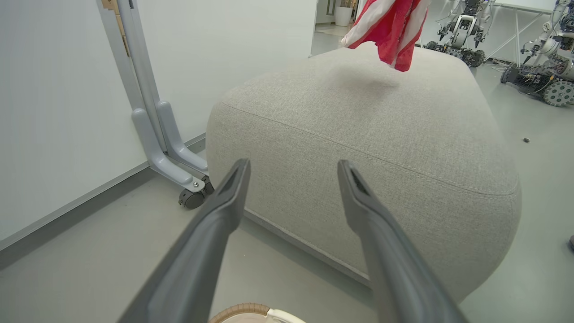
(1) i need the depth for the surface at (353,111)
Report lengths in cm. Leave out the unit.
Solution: 35.6
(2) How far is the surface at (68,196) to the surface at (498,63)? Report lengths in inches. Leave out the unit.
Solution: 154.2
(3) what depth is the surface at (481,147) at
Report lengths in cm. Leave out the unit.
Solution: 30.1
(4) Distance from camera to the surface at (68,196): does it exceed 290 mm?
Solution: Yes
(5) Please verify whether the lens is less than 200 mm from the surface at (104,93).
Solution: No
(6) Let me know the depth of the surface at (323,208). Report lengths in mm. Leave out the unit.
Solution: 347
